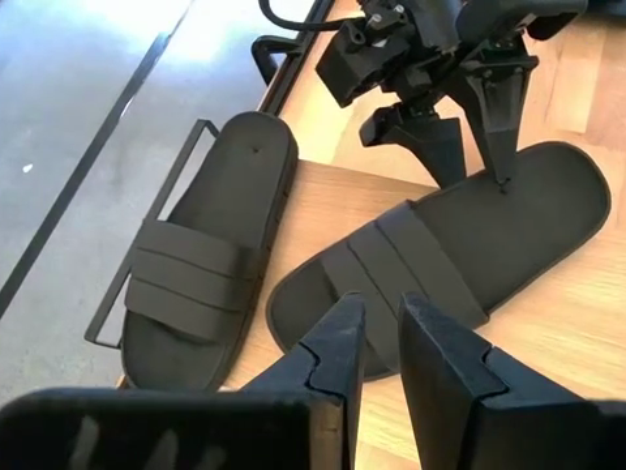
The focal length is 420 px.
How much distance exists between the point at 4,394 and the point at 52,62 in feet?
5.345

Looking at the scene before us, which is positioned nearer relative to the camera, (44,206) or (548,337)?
(548,337)

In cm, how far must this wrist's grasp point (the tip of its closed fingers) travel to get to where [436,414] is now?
3.7

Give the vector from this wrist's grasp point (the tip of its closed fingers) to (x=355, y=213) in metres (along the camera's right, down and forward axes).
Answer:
(0.019, -0.038, 0.248)

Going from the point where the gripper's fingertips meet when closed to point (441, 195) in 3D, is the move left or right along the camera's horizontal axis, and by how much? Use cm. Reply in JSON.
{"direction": "right", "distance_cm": 7.9}

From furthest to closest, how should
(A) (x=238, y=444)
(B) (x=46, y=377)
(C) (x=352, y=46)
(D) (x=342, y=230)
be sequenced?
(B) (x=46, y=377), (D) (x=342, y=230), (C) (x=352, y=46), (A) (x=238, y=444)

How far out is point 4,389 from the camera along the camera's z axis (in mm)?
1531

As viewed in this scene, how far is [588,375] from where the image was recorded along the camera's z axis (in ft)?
0.870

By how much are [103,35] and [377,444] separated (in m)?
2.531

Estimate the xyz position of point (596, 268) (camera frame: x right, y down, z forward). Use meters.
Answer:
(0.203, 0.024, 0.288)

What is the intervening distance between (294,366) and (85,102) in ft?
7.682

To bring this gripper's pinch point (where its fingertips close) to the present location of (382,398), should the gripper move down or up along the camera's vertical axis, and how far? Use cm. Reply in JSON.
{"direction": "down", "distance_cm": 9.4}

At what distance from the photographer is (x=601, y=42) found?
52.7cm

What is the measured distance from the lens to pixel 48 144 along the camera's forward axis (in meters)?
1.992

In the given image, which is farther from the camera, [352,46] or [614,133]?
[614,133]

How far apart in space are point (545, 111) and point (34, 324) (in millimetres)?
1792

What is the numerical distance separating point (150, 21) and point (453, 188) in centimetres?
235.7

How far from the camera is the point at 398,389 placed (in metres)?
0.290

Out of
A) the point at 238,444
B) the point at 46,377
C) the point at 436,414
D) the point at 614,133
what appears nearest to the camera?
the point at 238,444

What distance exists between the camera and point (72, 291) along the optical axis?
163.4cm

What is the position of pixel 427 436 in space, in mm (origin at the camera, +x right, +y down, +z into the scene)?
(22, 39, 81)

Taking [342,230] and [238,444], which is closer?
[238,444]

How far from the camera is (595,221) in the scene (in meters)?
0.280

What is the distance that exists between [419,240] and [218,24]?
2.143 metres

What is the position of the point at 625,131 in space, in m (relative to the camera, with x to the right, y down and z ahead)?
(0.368, -0.122, 0.472)

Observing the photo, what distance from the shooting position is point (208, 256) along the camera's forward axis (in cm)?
29.6

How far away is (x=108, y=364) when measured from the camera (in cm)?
148.1
